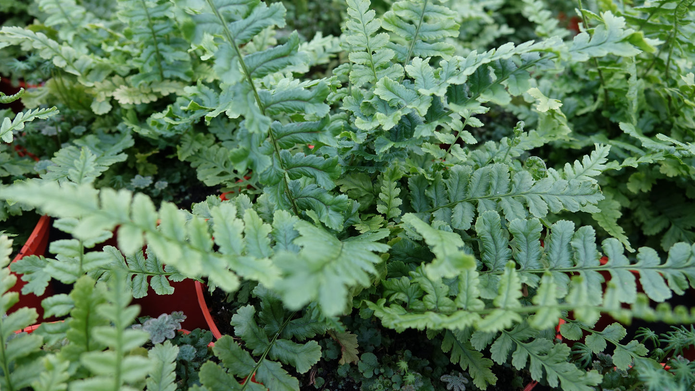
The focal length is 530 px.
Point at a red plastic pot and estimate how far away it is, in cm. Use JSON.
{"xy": [26, 251], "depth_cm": 41.9}
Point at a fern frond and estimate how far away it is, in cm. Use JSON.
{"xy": [504, 195], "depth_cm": 37.2}
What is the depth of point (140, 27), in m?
0.449
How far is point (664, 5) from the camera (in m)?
0.443
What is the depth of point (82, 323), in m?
0.297
